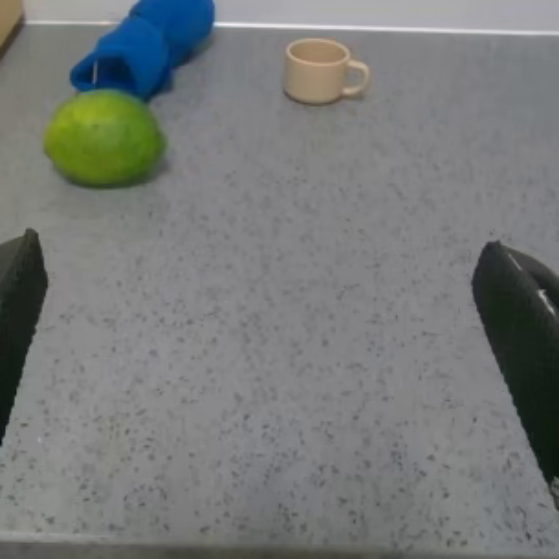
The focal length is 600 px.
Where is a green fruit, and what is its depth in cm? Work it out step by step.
Pixel: (101, 140)
Opposite edges: (44, 138), (164, 138)
Apparent size = 164 − 44 = 120 px
Real size ≈ 8.2 cm
Depth = focal length × real size / apparent size = 600 × 8.2 / 120 = 41.0 cm
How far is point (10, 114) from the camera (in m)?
0.512
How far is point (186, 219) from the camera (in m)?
0.412
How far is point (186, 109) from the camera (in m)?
0.520
